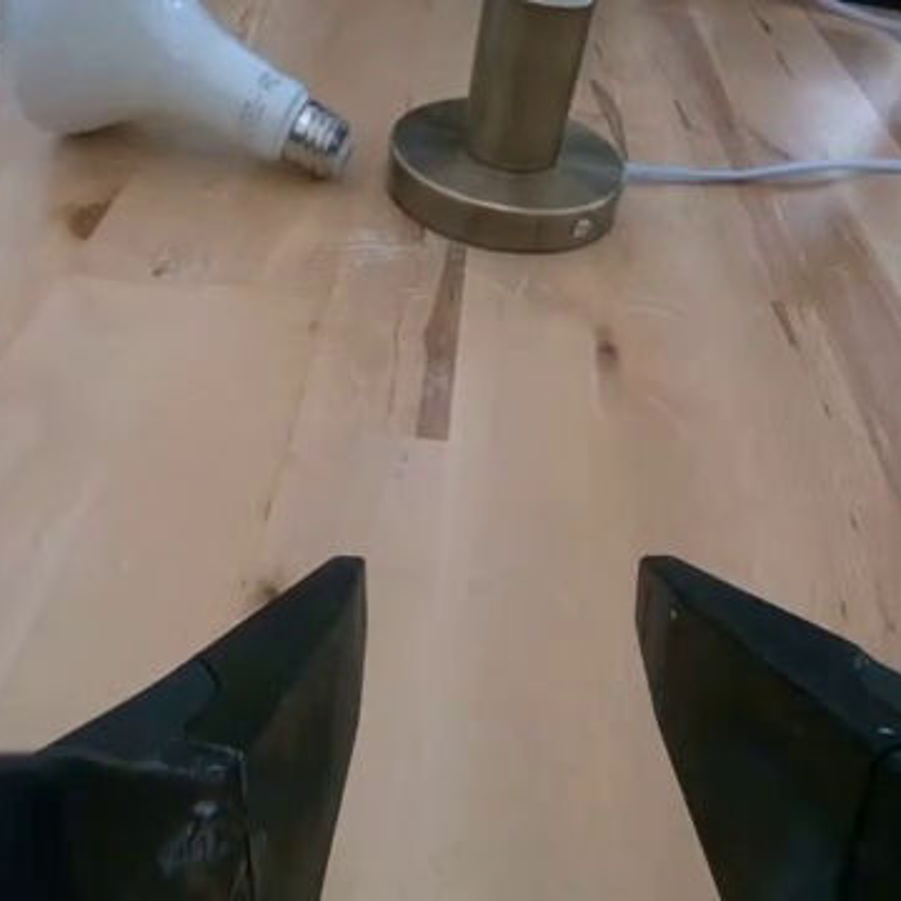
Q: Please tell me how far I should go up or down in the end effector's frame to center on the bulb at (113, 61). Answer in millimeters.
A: 91 mm up
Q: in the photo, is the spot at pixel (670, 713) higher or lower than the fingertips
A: lower
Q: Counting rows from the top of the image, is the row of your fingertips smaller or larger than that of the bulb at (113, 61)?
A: larger
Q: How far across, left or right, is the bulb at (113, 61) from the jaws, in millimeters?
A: 127 mm left
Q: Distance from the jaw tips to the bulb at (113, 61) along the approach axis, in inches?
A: 8.9 in
